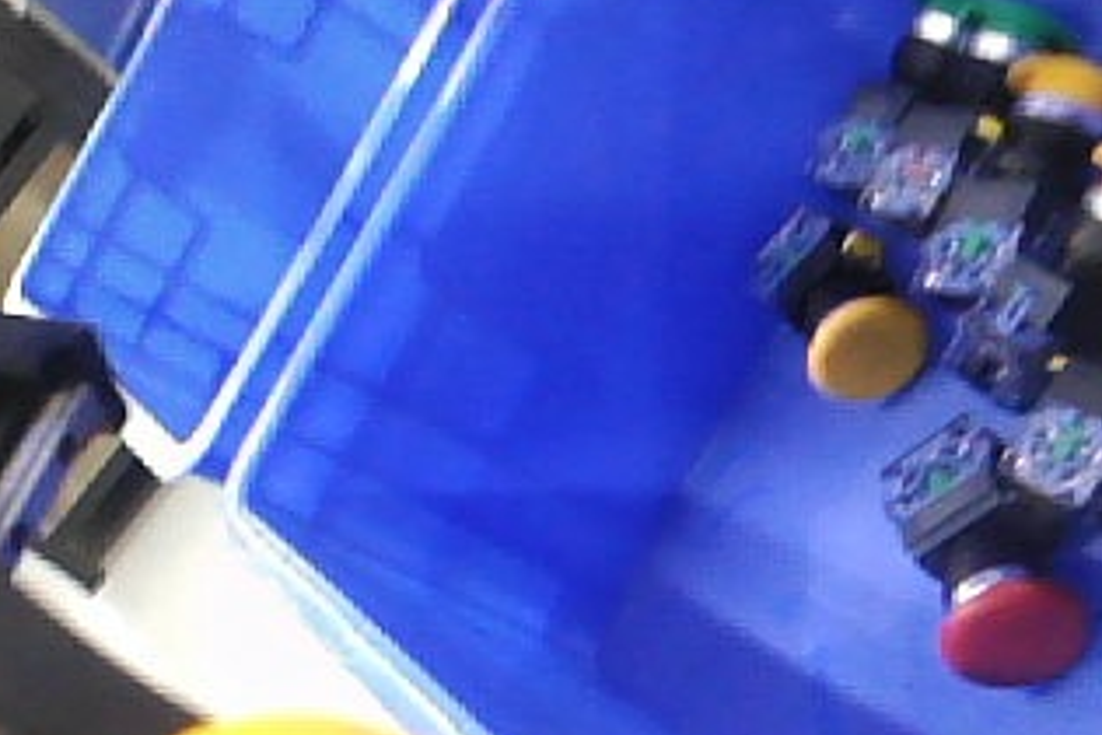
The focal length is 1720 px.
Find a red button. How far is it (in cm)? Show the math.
Location: (1030, 628)
Edges: (1016, 579), (1016, 684)
Span in the image = 684 - 579 = 105 px
Real span ≈ 3.0 cm
Distance = focal length × real span / span in the image = 1720 × 3.0 / 105 = 49.1 cm
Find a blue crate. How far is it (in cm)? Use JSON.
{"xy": [547, 470], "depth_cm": 62.2}
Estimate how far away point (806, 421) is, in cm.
59.9
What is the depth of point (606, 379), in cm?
62.0
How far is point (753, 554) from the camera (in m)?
0.59
